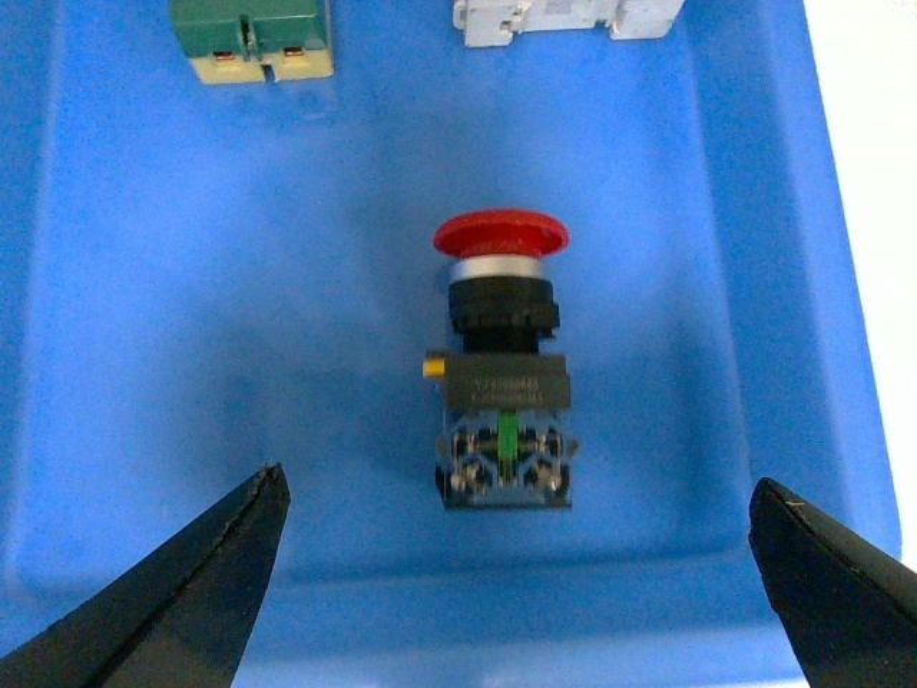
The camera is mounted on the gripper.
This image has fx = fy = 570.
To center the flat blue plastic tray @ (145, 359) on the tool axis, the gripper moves 0.106 m left and 0.021 m down.
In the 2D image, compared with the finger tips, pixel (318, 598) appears lower.
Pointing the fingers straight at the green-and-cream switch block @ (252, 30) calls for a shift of 0.069 m left and 0.068 m up.
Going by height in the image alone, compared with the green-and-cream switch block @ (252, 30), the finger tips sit lower.
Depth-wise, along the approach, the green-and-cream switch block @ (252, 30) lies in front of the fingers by 0.116 m.
